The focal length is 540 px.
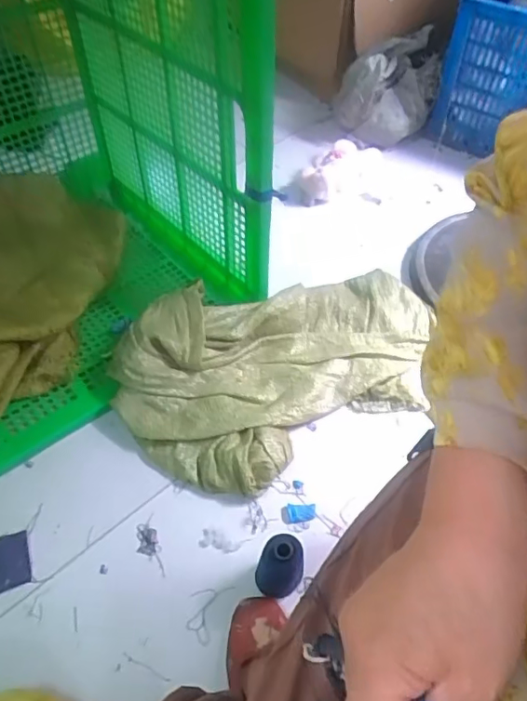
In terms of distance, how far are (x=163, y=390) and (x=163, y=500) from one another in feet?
0.585

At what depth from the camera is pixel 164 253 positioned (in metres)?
1.169

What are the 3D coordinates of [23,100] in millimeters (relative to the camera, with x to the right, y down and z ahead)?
(-460, -480, 1036)

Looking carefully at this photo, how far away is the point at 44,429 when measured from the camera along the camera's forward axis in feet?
3.025

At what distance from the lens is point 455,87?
1365mm

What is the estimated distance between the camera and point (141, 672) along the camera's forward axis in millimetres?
691

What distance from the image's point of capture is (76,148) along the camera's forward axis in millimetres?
1182

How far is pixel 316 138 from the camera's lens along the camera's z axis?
147.1 cm

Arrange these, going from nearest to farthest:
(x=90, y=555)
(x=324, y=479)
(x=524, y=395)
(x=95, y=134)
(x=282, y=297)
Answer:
(x=524, y=395)
(x=90, y=555)
(x=324, y=479)
(x=282, y=297)
(x=95, y=134)

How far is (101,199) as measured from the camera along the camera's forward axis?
1.279 m

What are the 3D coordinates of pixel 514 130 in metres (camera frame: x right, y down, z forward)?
(0.134, -0.118, 0.288)

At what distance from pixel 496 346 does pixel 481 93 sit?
1.339 m

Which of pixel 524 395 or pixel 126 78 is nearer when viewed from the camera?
pixel 524 395

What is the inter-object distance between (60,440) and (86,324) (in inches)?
9.47

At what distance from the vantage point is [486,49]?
1265 millimetres

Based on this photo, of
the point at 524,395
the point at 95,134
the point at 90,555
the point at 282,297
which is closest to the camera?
the point at 524,395

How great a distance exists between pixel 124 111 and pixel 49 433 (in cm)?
64.1

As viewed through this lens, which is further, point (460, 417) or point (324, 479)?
point (324, 479)

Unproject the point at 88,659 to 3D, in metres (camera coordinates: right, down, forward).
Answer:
(-0.226, 0.401, 0.700)

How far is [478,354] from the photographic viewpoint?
0.890ft

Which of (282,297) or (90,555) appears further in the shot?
(282,297)

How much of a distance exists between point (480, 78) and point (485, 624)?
56.31 inches

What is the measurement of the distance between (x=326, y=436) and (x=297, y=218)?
1.998 feet
